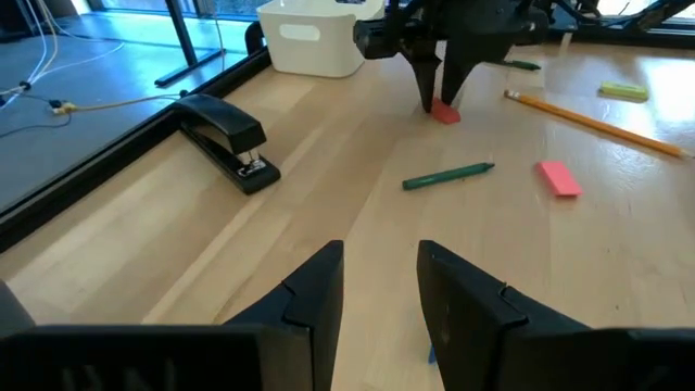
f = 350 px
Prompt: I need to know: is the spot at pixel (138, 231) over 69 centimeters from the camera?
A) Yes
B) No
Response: B)

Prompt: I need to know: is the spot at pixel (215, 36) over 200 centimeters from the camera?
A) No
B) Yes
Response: B)

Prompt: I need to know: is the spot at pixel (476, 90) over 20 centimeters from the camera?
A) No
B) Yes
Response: B)

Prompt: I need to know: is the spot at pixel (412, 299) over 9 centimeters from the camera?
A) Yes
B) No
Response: A)

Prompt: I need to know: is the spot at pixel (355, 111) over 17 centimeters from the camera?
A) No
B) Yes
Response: B)

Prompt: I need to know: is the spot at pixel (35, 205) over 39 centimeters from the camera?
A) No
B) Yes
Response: A)

